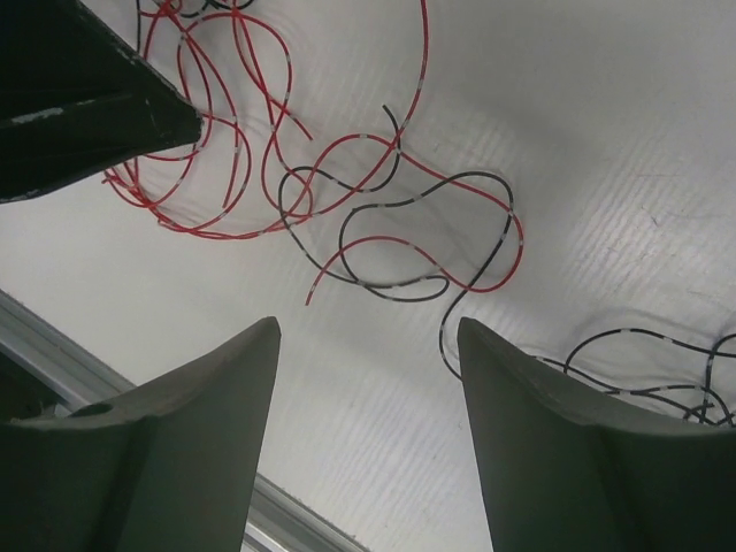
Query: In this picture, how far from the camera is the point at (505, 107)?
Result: 6.7 in
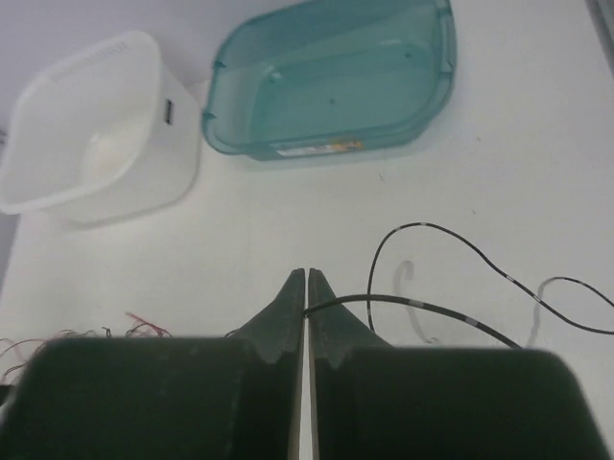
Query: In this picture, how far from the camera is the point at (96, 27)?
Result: 24.3 in
